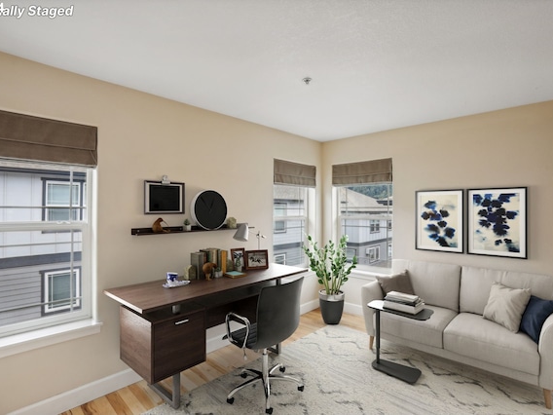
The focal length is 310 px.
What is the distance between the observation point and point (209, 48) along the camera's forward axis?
2.03 metres

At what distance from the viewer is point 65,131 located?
233cm

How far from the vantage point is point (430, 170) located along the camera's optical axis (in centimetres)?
377

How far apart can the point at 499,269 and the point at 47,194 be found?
4.23 metres

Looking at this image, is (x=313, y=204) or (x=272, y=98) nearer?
(x=272, y=98)

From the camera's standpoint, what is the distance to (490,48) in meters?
2.04

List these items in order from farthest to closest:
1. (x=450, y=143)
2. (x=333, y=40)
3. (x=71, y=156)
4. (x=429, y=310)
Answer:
1. (x=450, y=143)
2. (x=429, y=310)
3. (x=71, y=156)
4. (x=333, y=40)

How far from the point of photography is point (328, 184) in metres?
4.77

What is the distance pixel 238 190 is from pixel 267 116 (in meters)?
0.89

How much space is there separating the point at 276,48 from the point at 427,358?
3123 millimetres

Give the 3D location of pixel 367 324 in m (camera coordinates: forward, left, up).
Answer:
(3.28, -0.94, -1.22)

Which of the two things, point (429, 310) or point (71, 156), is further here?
point (429, 310)

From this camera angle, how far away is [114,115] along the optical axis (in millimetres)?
2604

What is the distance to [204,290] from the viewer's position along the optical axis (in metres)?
2.42

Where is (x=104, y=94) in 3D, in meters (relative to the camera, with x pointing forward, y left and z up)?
(2.55, 1.40, 0.93)

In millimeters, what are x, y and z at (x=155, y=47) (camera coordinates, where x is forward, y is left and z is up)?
(2019, 783, 1033)

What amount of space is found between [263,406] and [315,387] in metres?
0.51

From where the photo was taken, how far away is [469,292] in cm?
326

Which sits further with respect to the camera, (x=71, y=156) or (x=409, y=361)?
(x=409, y=361)

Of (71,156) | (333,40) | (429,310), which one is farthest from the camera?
(429,310)

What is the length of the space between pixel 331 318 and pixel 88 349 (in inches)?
106

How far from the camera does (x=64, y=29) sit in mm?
1812

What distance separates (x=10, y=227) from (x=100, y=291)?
2.55 ft
